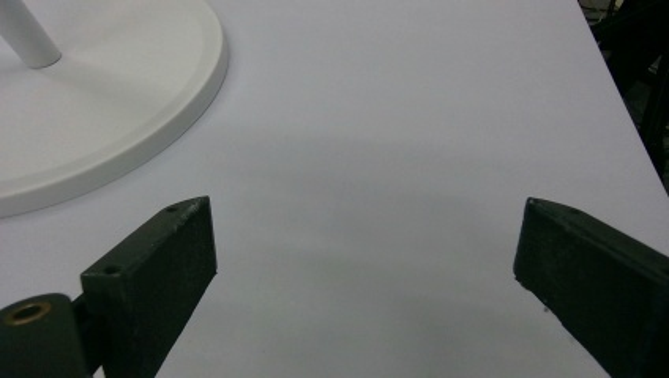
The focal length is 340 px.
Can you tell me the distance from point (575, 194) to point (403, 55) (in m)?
0.12

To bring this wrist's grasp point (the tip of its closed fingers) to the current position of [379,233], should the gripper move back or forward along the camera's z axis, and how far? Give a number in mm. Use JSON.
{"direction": "forward", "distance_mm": 29}

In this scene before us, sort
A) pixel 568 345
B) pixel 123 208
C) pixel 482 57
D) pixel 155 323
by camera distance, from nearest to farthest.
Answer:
pixel 155 323
pixel 568 345
pixel 123 208
pixel 482 57

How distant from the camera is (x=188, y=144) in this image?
17.0 centimetres

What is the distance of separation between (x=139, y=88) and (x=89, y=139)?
0.127ft

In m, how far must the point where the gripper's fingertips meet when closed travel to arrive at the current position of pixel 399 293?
0.04

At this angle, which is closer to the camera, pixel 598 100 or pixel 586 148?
pixel 586 148

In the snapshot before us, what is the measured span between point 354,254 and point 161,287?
0.08 meters

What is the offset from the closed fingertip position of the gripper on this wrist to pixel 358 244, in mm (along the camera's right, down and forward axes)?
(1, 16, 26)

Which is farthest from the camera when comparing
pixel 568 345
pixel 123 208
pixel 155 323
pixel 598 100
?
pixel 598 100

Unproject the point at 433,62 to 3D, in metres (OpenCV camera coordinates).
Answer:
(0.061, -0.078, 0.211)

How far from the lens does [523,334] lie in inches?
4.66

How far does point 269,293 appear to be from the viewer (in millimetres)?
126

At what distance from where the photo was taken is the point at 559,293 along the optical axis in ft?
0.25

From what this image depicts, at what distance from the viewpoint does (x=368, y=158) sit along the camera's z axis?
165mm

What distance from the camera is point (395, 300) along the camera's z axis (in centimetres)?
12.5

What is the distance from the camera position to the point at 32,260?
0.437ft

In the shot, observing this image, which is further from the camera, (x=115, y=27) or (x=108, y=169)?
(x=115, y=27)

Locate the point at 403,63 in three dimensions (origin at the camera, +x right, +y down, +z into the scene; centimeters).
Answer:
(4.2, -7.7, 21.0)

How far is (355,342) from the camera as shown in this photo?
0.383 ft

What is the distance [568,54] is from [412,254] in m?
0.18

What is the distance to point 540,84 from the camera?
199 mm

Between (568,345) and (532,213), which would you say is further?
(568,345)

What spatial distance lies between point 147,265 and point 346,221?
0.09m

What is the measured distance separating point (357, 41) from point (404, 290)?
16.5 cm

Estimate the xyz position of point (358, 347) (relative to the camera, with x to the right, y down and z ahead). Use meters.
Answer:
(0.008, 0.054, 0.116)

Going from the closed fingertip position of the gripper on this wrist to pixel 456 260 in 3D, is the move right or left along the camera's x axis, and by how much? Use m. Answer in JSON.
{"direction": "right", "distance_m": 0.039}
